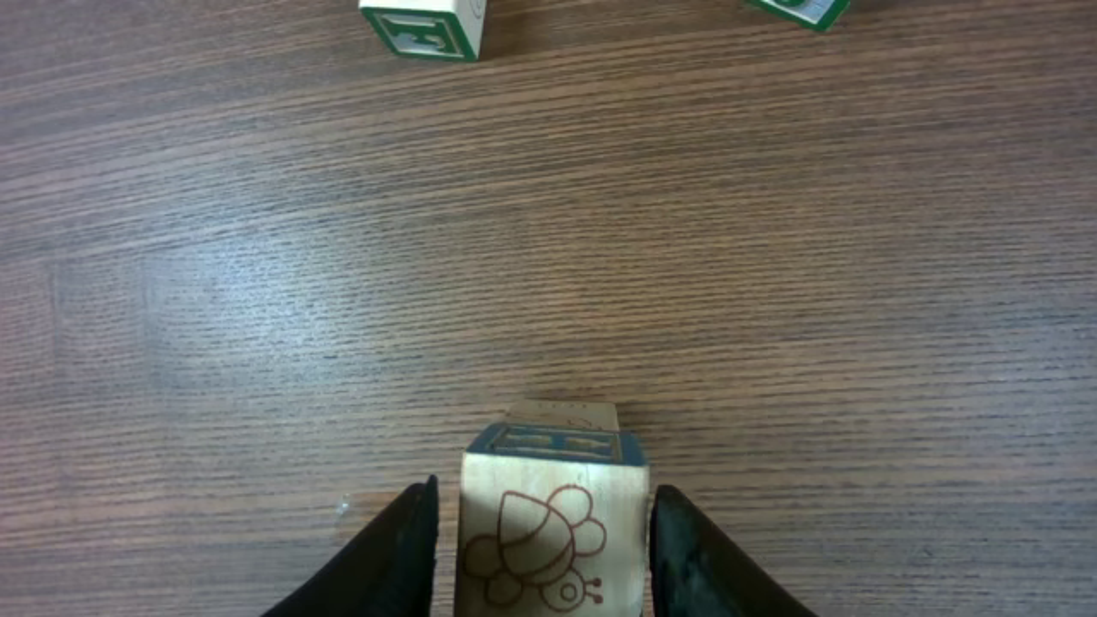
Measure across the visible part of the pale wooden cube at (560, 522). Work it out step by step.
Actual span ~ 3.0 cm
Endpoints: (459, 519), (647, 526)
Apparent span = sqrt((647 - 459)**2 + (526 - 519)**2) = 188 px
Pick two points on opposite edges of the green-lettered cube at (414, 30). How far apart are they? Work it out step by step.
Actual span ~ 3.3 cm
Endpoints: (377, 30), (480, 30)
Apparent span = 480 - 377 = 103 px
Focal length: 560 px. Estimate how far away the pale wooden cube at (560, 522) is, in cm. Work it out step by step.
Distance = focal length * actual span / apparent span = 560 * 3.0 / 188 = 8.9 cm
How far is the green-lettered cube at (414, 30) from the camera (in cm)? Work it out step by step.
Distance = focal length * actual span / apparent span = 560 * 3.3 / 103 = 17.9 cm
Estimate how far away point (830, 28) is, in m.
0.178
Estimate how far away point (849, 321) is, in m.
0.173
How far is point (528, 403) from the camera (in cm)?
16.5
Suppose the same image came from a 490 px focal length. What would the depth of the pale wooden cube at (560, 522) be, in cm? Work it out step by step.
Distance = focal length * actual span / apparent span = 490 * 3.0 / 188 = 7.8 cm
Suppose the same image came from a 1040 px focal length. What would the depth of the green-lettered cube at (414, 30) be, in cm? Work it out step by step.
Distance = focal length * actual span / apparent span = 1040 * 3.3 / 103 = 33.3 cm
